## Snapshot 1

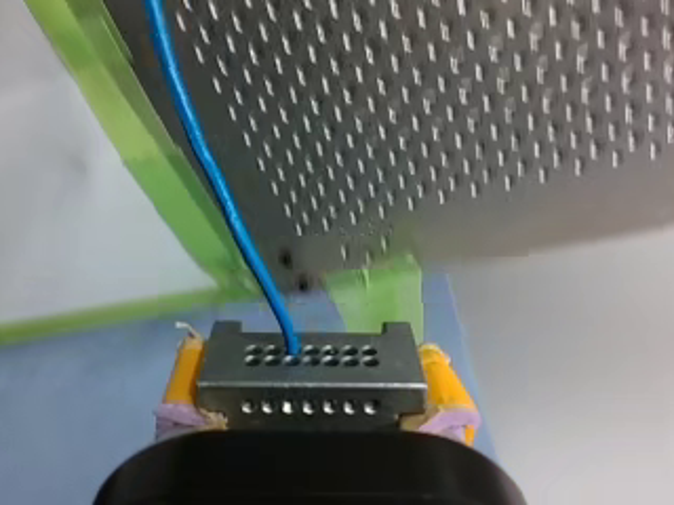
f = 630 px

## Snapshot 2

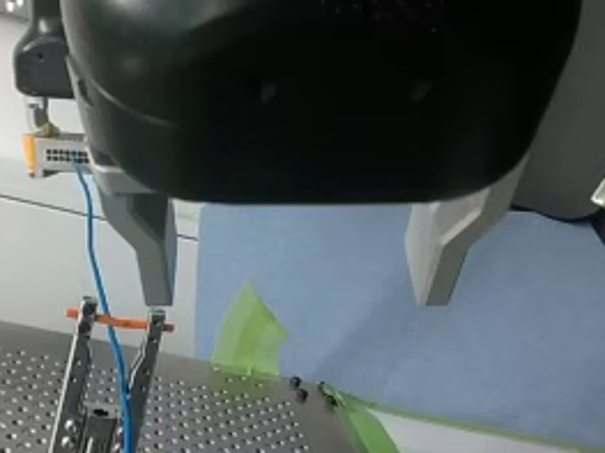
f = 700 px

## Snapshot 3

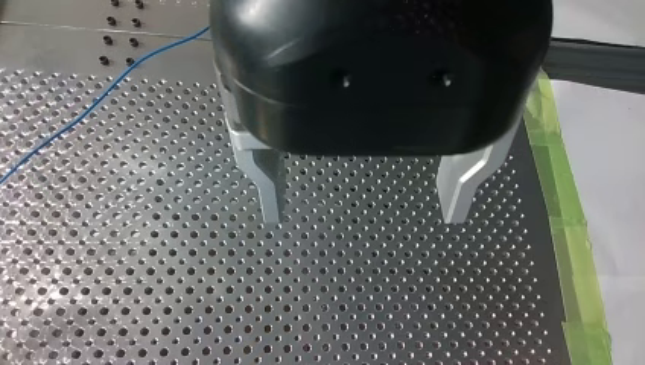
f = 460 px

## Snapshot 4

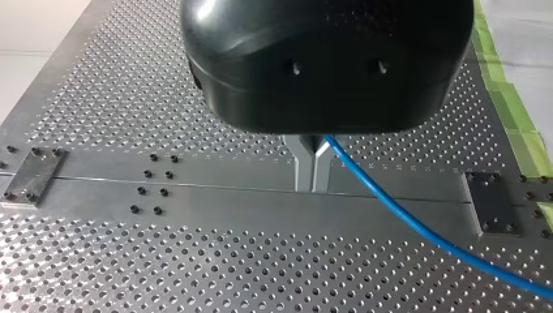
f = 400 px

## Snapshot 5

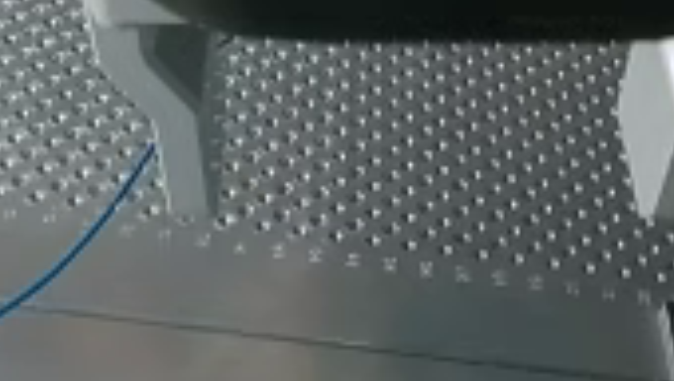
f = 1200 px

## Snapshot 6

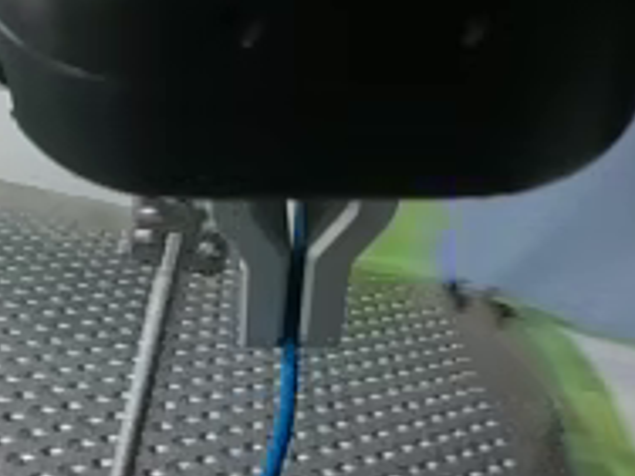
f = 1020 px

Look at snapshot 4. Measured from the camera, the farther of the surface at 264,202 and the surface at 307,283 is the surface at 264,202.
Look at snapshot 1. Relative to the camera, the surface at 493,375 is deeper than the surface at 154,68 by twenty-six centimetres.
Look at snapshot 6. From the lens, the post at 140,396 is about thirty-two centimetres away.
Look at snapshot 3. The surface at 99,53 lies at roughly fifty-six centimetres from the camera.
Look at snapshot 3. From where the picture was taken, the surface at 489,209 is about fifty-seven centimetres away.
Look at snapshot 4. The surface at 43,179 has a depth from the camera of fifty-five centimetres.
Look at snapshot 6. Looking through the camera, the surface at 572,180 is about one hundred two centimetres away.
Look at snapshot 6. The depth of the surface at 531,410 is fifty-six centimetres.
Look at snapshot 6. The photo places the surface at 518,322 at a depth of sixty-nine centimetres.
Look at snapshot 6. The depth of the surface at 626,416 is fifty-eight centimetres.
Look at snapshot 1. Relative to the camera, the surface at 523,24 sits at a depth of thirty-three centimetres.
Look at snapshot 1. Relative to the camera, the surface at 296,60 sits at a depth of thirty-five centimetres.
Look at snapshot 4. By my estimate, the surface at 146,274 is forty-six centimetres from the camera.
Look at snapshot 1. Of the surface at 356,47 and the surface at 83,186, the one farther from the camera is the surface at 83,186.
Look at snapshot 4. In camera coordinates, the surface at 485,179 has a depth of fifty-six centimetres.
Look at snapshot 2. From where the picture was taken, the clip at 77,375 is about twenty-five centimetres away.
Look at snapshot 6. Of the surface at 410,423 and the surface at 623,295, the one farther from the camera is the surface at 623,295.
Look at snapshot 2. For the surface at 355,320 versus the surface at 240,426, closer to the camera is the surface at 240,426.
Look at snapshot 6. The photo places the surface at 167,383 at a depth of forty-seven centimetres.
